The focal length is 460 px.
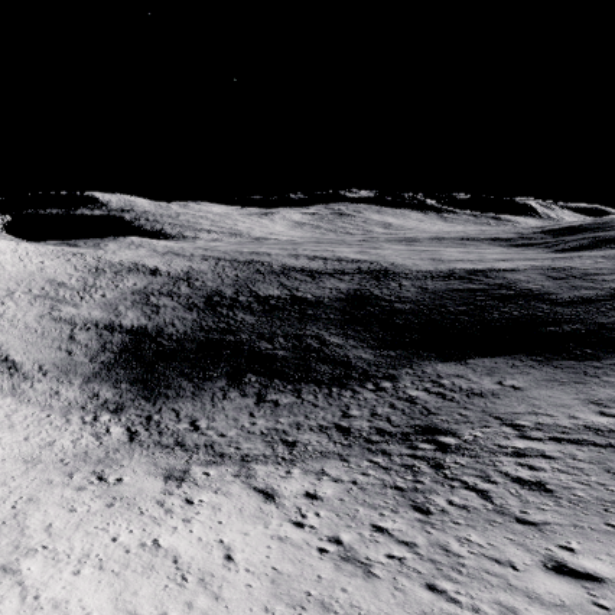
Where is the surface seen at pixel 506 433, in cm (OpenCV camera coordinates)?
(1045, 664, 2494)

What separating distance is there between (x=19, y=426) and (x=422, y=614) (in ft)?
108

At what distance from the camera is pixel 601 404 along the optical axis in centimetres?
2686

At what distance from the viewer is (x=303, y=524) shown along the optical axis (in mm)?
17417

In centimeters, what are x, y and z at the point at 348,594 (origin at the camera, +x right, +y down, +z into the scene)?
(108, 760, 1264)

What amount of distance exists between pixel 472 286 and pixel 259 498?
53429 mm

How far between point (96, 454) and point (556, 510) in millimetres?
25703

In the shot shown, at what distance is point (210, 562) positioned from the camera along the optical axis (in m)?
14.8

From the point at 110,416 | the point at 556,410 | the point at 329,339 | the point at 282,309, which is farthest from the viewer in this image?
the point at 282,309

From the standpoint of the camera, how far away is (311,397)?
37.1 metres

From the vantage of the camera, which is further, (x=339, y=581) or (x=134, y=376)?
(x=134, y=376)

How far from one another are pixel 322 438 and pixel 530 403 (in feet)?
42.6

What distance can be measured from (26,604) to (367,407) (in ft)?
78.4

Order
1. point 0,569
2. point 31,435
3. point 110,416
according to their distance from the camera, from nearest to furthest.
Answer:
1. point 0,569
2. point 31,435
3. point 110,416

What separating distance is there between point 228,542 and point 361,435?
13255mm

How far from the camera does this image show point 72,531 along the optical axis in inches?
689

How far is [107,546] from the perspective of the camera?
53.0ft

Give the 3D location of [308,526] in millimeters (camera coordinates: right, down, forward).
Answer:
(9, 7976, 17248)

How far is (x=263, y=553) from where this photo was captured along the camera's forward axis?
50.2ft

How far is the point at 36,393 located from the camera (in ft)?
140

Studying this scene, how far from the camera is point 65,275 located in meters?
76.0

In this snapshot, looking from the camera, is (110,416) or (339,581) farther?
(110,416)

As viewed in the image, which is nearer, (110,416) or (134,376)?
(110,416)
